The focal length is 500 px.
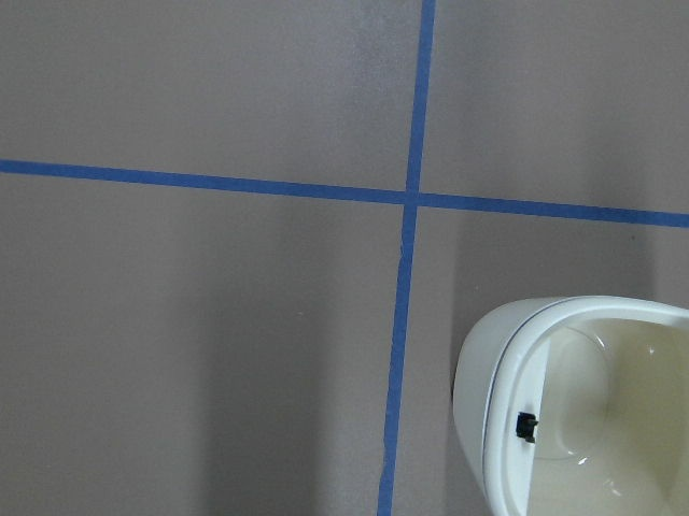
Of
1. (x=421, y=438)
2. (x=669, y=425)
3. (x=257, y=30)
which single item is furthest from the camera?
(x=257, y=30)

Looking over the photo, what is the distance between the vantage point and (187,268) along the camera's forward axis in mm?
379

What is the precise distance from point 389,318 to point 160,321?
173 millimetres

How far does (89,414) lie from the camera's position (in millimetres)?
375

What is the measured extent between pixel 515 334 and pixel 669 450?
157 mm

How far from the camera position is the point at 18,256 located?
0.385 meters

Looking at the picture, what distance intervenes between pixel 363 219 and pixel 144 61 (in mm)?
213

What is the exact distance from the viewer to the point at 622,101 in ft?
1.220

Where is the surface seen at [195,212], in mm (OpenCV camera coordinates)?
(-115, -34, 381)

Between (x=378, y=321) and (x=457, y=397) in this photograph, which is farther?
(x=378, y=321)

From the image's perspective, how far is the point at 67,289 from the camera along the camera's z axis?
382mm

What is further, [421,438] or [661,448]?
[421,438]

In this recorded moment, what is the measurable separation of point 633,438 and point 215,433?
0.966 ft

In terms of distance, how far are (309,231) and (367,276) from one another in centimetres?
5.6

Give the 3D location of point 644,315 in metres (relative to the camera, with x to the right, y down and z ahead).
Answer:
(0.138, 0.027, 0.229)

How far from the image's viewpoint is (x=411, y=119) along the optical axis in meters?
0.378

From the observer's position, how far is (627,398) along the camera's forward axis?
1.131 feet

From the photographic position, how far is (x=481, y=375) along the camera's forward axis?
0.885 ft

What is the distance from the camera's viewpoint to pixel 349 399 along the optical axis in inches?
14.47

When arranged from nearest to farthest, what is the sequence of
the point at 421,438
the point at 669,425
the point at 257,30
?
the point at 669,425, the point at 421,438, the point at 257,30

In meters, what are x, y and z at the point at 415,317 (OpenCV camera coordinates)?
(0.052, 0.046, 0.369)

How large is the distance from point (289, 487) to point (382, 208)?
219 mm

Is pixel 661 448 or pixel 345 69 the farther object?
pixel 345 69
